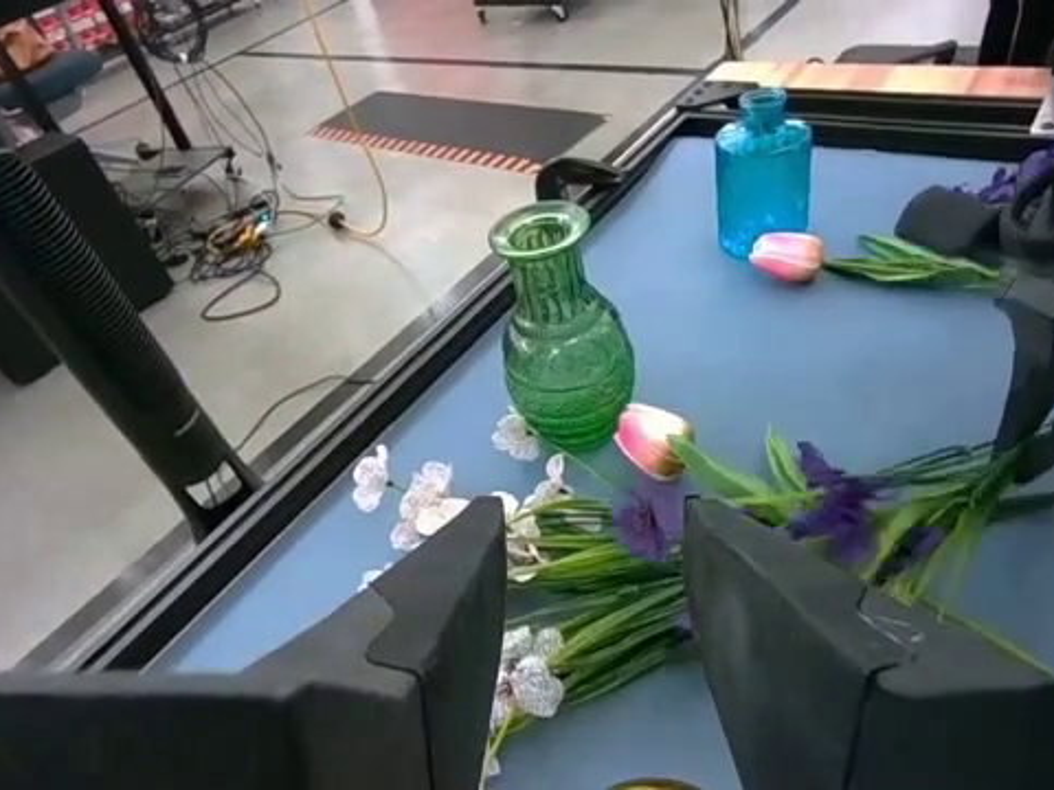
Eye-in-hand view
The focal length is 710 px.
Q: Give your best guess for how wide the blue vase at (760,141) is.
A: Something like 6.1 centimeters.
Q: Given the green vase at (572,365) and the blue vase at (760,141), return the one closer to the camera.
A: The green vase is closest.
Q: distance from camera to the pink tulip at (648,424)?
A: The depth is 37.3 centimeters.
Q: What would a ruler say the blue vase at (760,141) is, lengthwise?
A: Around 9.4 centimeters, longest side.
